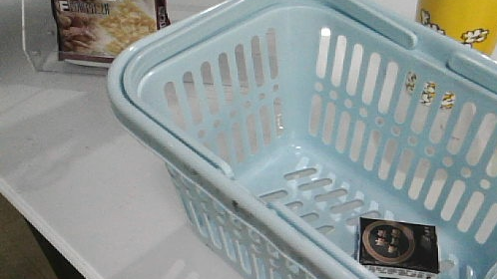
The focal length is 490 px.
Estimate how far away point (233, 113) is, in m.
0.46
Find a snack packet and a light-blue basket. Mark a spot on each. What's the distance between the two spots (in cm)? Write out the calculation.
Snack packet: at (105, 10), depth ≈ 57.9 cm
Light-blue basket: at (300, 110), depth ≈ 52.3 cm
Offset across the image ≈ 26.2 cm
Depth offset = 57.9 - 52.3 = 5.6 cm
Total distance = √(offset across the image² + depth offset²) = √(26.2² + 5.6²) = 26.8 cm
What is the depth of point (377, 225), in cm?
46.0
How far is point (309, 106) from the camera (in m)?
0.52
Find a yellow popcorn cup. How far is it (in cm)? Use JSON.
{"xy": [464, 5], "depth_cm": 50.5}
